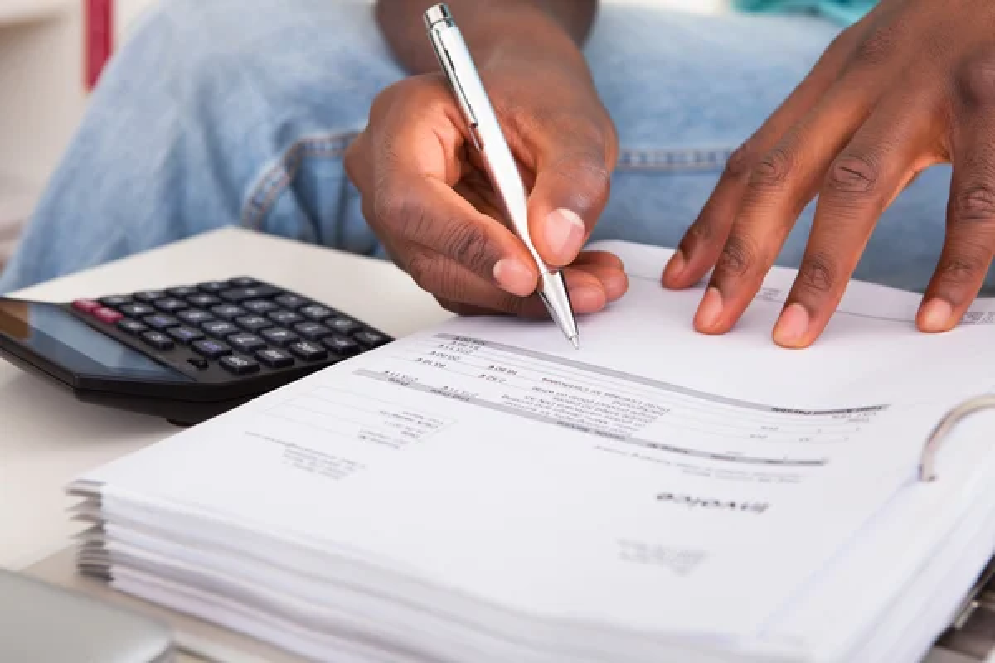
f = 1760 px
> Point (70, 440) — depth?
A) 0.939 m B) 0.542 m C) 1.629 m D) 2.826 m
B
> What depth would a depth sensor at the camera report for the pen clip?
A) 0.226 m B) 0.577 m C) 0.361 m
B
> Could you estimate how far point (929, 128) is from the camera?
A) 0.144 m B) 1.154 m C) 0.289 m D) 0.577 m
D
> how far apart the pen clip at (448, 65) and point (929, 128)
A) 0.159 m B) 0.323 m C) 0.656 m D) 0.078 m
A
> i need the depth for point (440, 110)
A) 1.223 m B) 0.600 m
B
